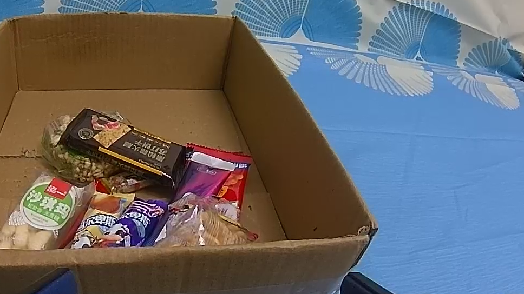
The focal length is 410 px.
Measured from the camera, the closer of the cardboard box and the dark snack bar at [97, 134] is the dark snack bar.
Lengthwise, the dark snack bar at [97, 134] comes in at around 111 millimeters.
